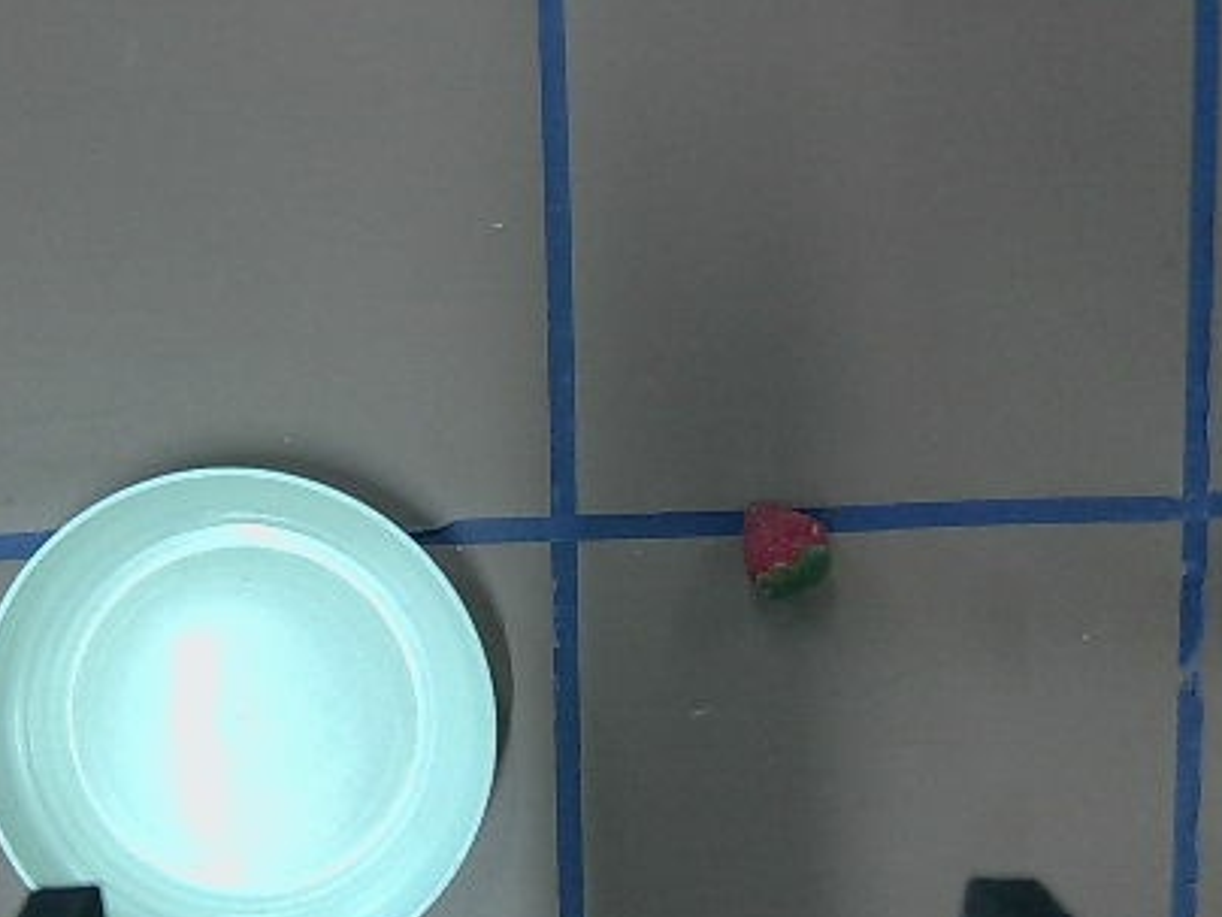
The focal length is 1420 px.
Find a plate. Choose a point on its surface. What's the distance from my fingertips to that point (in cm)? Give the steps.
Where the fingertips would meet: at (531, 913), depth ≈ 15.9 cm
Plate: at (234, 724), depth ≈ 54.7 cm
Ahead = object depth − fingertip depth = 54.7 − 15.9 = 38.8 cm
Right of the fingertips ≈ -8.7 cm
Down from the fingertips ≈ 2.1 cm
Straight-line distance = √(ahead² + right² + down²) = √(38.8² + (-8.7)² + 2.1²) = 39.8 cm
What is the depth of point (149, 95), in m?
0.528
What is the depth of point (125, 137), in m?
0.530
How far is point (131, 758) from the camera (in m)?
0.548
